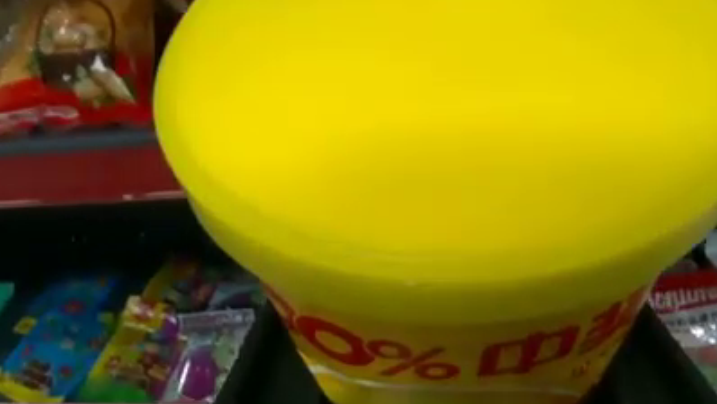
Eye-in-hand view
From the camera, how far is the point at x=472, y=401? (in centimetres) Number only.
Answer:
6.5
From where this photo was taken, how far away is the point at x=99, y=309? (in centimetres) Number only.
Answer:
90.5
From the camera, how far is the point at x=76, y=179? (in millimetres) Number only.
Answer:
481
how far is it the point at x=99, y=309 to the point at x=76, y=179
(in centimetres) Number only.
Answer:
49.0
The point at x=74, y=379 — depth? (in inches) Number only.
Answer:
31.9
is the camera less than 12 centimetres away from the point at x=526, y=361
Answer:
Yes.
